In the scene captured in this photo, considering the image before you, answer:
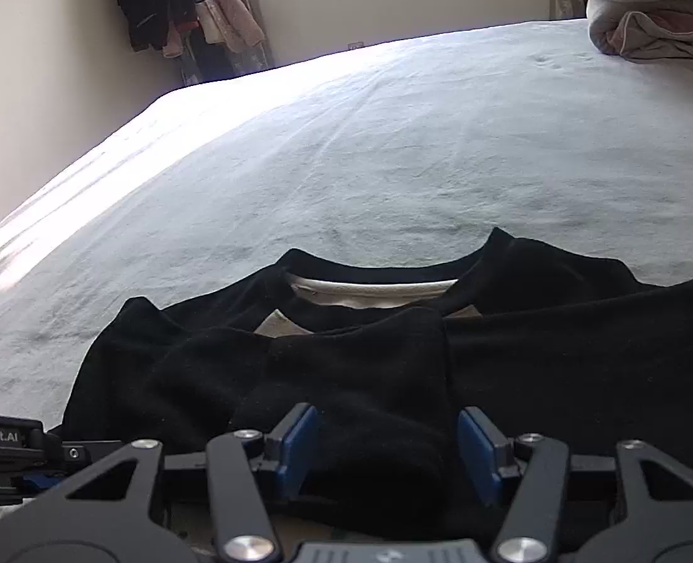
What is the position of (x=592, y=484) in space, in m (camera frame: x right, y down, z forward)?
(0.049, 0.041, 0.079)

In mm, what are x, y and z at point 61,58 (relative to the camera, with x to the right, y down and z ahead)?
(-1367, -1059, 1729)

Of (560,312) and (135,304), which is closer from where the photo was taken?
(560,312)

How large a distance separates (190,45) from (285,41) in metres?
0.53

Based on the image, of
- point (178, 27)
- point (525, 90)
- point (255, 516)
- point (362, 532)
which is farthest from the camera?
point (178, 27)

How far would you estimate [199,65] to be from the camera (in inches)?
91.11

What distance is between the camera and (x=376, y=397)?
0.682 feet

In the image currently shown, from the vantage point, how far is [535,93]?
0.56m

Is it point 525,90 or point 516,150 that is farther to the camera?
point 525,90

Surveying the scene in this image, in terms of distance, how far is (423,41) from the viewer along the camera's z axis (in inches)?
44.54

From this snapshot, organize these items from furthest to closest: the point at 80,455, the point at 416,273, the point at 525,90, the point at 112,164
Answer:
1. the point at 112,164
2. the point at 525,90
3. the point at 416,273
4. the point at 80,455

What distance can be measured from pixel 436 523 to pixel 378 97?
68.6cm

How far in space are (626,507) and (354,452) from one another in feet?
0.37

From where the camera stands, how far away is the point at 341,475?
15.6 centimetres

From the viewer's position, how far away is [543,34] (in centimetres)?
92.3

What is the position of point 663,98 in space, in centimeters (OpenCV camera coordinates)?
(38.7, -23.6, 45.2)

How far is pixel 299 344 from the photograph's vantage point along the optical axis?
0.873 feet

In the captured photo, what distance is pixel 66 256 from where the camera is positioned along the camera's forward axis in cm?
57.0

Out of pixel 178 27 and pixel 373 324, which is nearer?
pixel 373 324

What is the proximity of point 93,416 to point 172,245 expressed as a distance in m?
0.26

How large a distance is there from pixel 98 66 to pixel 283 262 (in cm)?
228.5

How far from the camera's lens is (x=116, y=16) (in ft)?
6.48

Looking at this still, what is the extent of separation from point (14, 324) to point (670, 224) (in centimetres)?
66.2
